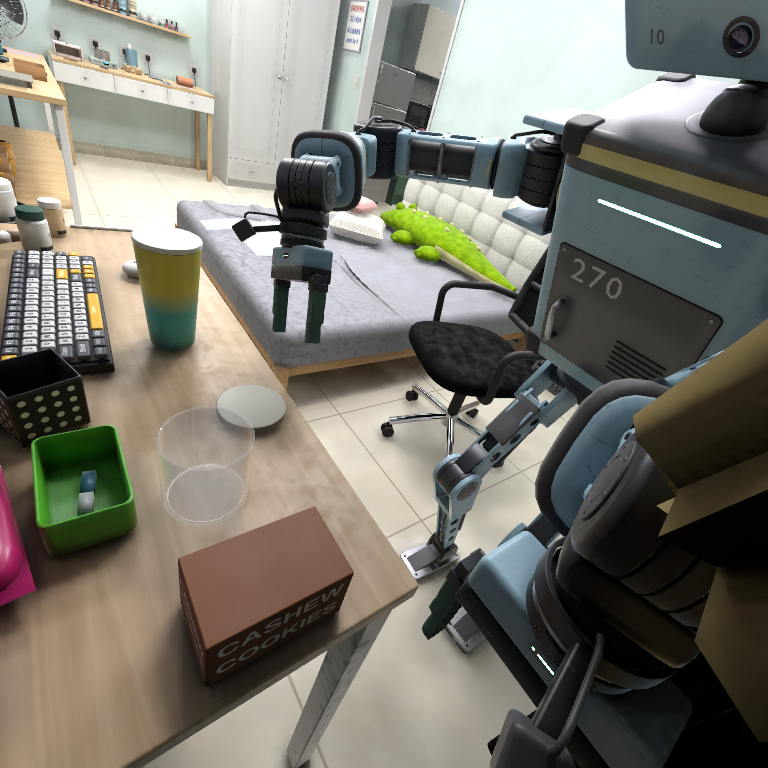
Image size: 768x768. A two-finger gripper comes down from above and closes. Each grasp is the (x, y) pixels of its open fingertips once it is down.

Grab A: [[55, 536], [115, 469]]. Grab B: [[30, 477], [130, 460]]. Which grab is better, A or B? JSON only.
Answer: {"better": "B", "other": "too_narrow"}

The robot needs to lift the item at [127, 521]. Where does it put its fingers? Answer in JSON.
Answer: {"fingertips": [[34, 520], [134, 482]]}

